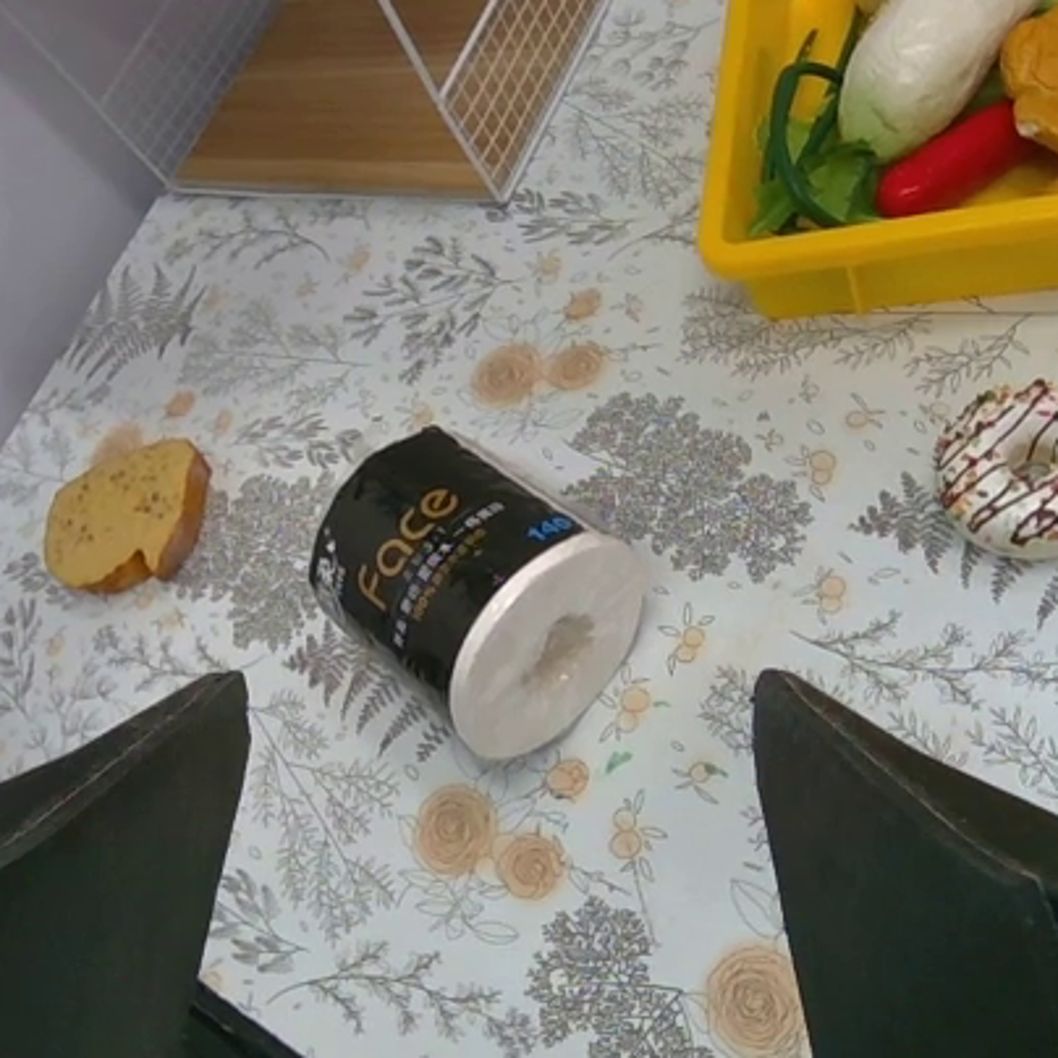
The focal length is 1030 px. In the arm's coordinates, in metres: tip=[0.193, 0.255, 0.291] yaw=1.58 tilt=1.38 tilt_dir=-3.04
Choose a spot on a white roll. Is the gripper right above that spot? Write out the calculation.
White roll: pixel (509, 606)
Where the gripper would land: (836, 943)
Gap right in the image ≈ -0.080 m
Gap up in the image ≈ 0.108 m
Image right, in the arm's axes = (cos(yaw), sin(yaw)) = (cos(1.58), sin(1.58)) = (-0.009, 1.000)
Image up, in the arm's axes = (-sin(yaw), cos(yaw)) = (-1.000, -0.009)
Move = gap right · image right + gap up · image up = -0.080 · (-0.009, 1.000) + 0.108 · (-1.000, -0.009) = (-0.107, -0.081) m
Goal = tip + move = (0.193, 0.255) + (-0.107, -0.081) = (0.086, 0.174) m
Length of the move = √((-0.107)² + (-0.081)²) = 0.134 m
Lined up (within 0.02 m)? 0.134 ≥ 0.02, so no
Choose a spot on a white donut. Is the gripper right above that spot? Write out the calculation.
White donut: pixel (1038, 456)
Where the gripper would land: (836, 943)
Gap right in the image ≈ 0.102 m
Gap up in the image ≈ 0.161 m
Image right, in the arm's axes = (cos(yaw), sin(yaw)) = (cos(1.58), sin(1.58)) = (-0.009, 1.000)
Image up, in the arm's axes = (-sin(yaw), cos(yaw)) = (-1.000, -0.009)
Move = gap right · image right + gap up · image up = 0.102 · (-0.009, 1.000) + 0.161 · (-1.000, -0.009) = (-0.162, 0.101) m
Goal = tip + move = (0.193, 0.255) + (-0.162, 0.101) = (0.031, 0.356) m
Length of the move = √((-0.162)² + 0.101²) = 0.191 m
Lined up (within 0.02 m)? 0.191 ≥ 0.02, so no
